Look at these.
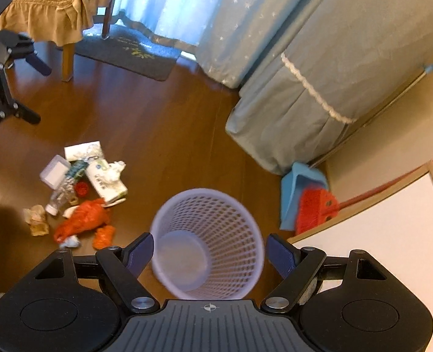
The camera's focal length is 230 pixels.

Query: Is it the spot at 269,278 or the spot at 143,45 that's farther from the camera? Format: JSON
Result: {"result": "spot at 143,45"}
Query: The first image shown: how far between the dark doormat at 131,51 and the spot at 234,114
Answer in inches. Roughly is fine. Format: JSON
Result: {"result_in": 20}
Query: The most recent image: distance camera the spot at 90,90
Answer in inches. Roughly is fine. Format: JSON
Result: {"result_in": 26}
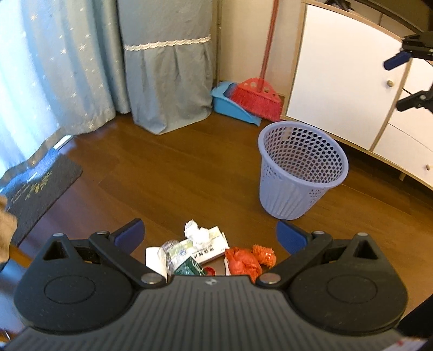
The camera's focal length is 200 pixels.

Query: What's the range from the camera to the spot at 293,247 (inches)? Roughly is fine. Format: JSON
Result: {"result_in": 4}
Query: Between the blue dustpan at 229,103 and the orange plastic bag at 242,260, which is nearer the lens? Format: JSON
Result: {"result": "orange plastic bag"}
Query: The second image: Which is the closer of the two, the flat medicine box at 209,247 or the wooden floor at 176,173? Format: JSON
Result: {"result": "flat medicine box"}
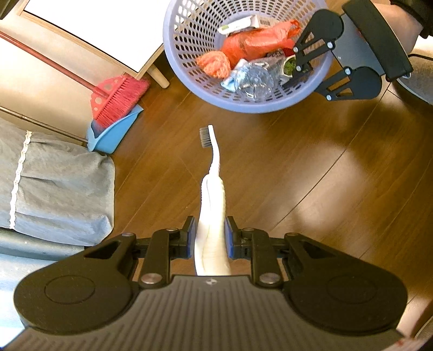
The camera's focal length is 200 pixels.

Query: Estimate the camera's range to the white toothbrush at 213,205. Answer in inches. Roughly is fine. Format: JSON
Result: {"result_in": 6}
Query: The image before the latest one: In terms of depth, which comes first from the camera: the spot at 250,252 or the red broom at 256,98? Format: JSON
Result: {"result": "spot at 250,252"}
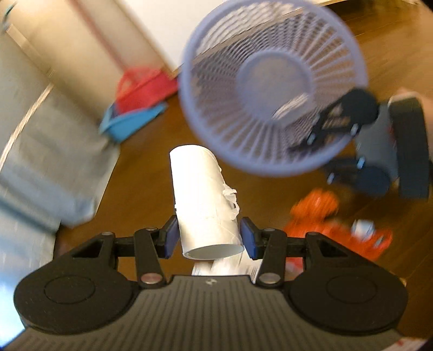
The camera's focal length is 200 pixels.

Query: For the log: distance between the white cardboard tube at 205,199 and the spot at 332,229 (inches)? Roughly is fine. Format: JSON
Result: {"result_in": 7}
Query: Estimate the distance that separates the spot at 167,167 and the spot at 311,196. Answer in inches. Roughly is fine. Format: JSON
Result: {"result_in": 13}
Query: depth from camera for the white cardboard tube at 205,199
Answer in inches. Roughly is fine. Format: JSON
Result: {"result_in": 5}
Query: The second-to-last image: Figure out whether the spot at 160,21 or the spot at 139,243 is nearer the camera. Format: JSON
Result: {"result": "spot at 139,243"}
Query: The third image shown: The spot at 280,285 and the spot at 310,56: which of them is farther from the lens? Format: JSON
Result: {"result": "spot at 310,56"}
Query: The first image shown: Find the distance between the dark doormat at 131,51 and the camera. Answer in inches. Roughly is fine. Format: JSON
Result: {"result_in": 31}
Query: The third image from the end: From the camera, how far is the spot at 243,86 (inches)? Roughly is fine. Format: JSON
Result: {"result_in": 33}
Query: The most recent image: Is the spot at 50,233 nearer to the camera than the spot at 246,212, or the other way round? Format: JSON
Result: {"result": "spot at 246,212"}
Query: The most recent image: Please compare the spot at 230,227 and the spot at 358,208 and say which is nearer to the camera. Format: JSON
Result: {"result": "spot at 230,227"}
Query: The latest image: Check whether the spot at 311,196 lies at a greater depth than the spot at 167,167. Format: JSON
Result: {"result": false}
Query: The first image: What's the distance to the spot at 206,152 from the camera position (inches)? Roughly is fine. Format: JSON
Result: {"result_in": 31}
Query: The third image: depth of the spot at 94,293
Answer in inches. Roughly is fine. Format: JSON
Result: {"result_in": 2}
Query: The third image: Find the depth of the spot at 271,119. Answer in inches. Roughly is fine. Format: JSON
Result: {"result_in": 15}
